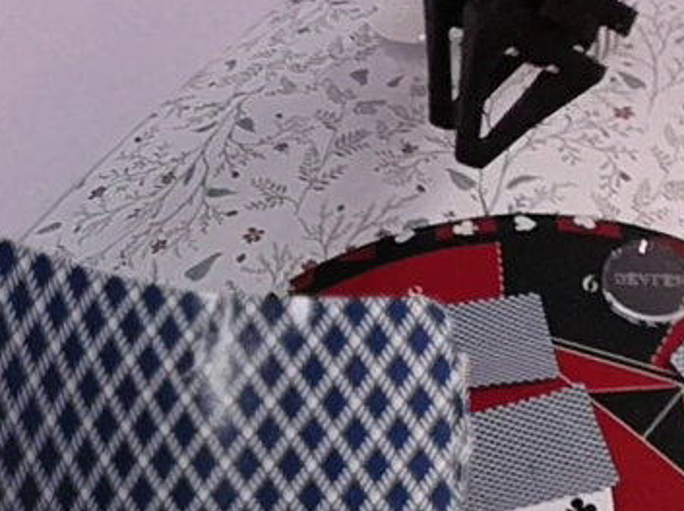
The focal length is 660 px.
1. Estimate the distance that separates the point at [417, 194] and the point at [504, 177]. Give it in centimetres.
6.6
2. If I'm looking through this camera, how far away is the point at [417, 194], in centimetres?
48.4
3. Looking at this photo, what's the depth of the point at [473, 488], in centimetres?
31.8
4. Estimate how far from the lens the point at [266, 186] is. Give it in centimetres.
53.2
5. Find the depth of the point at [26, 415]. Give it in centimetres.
4.9
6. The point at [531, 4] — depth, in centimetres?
26.1
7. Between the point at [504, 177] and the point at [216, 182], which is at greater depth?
point at [216, 182]
